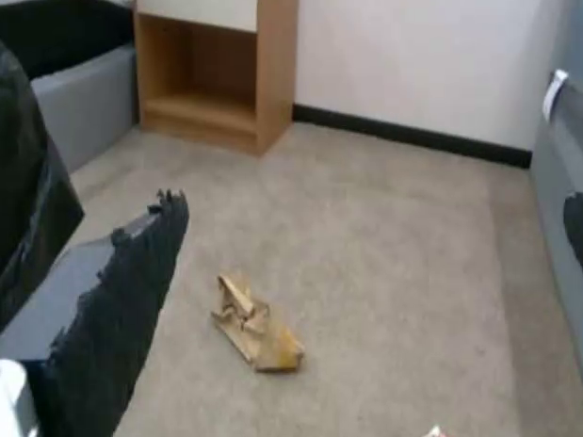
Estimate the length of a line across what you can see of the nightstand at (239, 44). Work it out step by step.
Actual size ~ 49.5 cm
Edges: (135, 41), (296, 46)
Size in the image = sqrt((296 - 135)**2 + (46 - 41)**2) = 161 px
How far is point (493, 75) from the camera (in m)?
1.460
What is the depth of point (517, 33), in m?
1.410
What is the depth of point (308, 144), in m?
1.483
